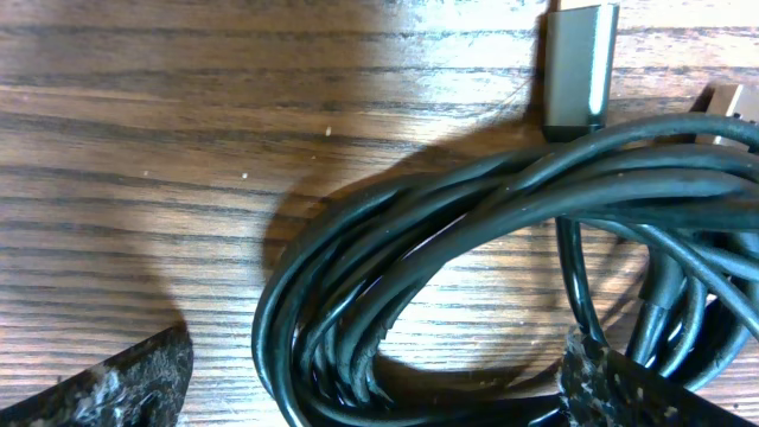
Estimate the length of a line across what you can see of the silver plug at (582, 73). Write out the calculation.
True size ≈ 1.1 cm
Edge pixels: (544, 69), (609, 76)
Apparent size = sqrt((609 - 544)^2 + (76 - 69)^2) = 65 px
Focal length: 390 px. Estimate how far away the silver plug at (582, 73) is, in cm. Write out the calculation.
Distance from the camera = focal length * true size / apparent size = 390 * 1.1 / 65 = 6.6 cm
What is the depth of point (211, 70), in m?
0.069
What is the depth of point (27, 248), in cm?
8.0
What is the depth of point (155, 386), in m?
0.081
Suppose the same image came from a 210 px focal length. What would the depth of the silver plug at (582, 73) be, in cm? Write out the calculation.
Distance from the camera = focal length * true size / apparent size = 210 * 1.1 / 65 = 3.6 cm
